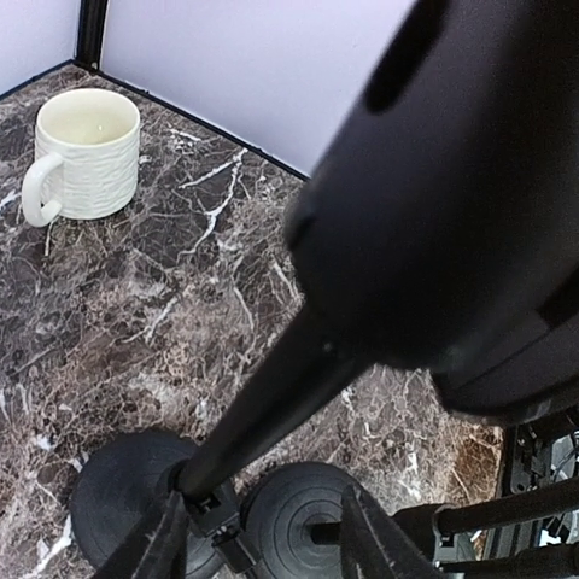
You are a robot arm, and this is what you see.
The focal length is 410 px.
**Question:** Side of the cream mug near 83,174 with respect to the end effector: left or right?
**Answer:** From what I can see, left.

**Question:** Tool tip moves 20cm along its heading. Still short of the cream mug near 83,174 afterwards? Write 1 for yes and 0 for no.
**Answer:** 1

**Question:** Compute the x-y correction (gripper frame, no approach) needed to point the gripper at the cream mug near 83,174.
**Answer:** Move 14.3cm left and 4.8cm up.

